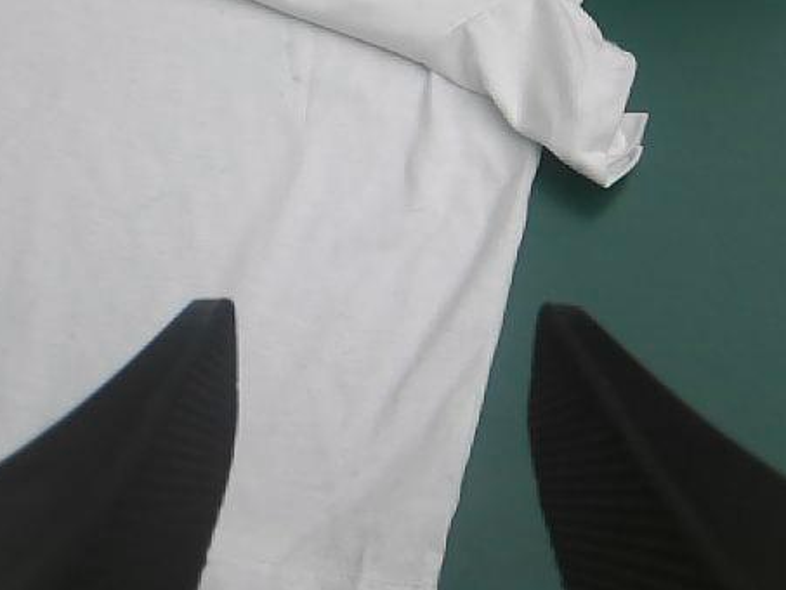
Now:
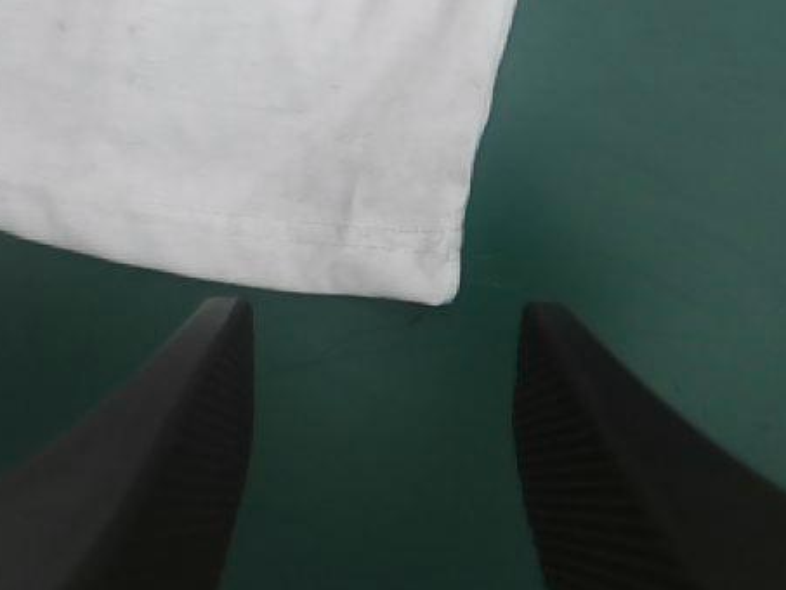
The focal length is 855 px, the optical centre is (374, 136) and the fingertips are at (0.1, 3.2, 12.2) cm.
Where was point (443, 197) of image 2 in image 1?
[425, 561]
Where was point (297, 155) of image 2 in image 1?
[325, 522]
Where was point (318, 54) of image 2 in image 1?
[345, 449]
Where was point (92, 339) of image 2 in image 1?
out of view
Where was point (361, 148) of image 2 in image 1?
[370, 519]
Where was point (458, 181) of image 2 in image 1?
[436, 550]
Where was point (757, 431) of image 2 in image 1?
out of view
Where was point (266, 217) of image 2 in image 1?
[300, 568]
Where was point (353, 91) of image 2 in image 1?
[367, 477]
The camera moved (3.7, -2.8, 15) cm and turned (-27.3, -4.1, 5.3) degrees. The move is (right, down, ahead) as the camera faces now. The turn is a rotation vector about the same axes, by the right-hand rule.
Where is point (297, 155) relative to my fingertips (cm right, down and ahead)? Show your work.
Match in image 1: (325, 522)
Lens distortion: small
With the camera's turn undone = (325, 522) rotated by (27.3, 4.1, -5.3) degrees = (404, 91)
Parallax in x = 404 - 297 = 107 px
Pixels from centre = 404 - 374 = 30 px
Depth = (focal length * move right - pixels from centre * move ahead) / parallax = (855 * 3.7 - 30 * 15) / 107 = (3163.5 - 450) / 107 = 2713.5 / 107 = 25.4 cm
Right of the camera = (x - centre x) * depth / focal length = (297 - 374) * 25.4 / 855 = -2.3 cm
Down from the camera = (y - centre y) * depth / focal length = (155 - 136) * 25.4 / 855 = 0.6 cm
Offset = (right, down, depth) - fingertips = (-2.3, 0.6, 25.4) - (0.1, 3.2, 12.2) = (-2.4, -2.6, 13.2) cm
Between the fingers? no
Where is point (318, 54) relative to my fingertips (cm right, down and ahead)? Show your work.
Match in image 1: (345, 449)
Lens distortion: small
With the camera's turn undone = (345, 449) rotated by (27.3, 4.1, -5.3) degrees = (416, 27)
Parallax in x = 416 - 318 = 98 px
Pixels from centre = 416 - 374 = 42 px
Depth = (focal length * move right - pixels from centre * move ahead) / parallax = (855 * 3.7 - 42 * 15) / 98 = (3163.5 - 630) / 98 = 2533.5 / 98 = 25.9 cm
Right of the camera = (x - centre x) * depth / focal length = (318 - 374) * 25.9 / 855 = -1.7 cm
Down from the camera = (y - centre y) * depth / focal length = (54 - 136) * 25.9 / 855 = -2.5 cm
Offset = (right, down, depth) - fingertips = (-1.7, -2.5, 25.9) - (0.1, 3.2, 12.2) = (-1.8, -5.7, 13.7) cm
Between the fingers? no
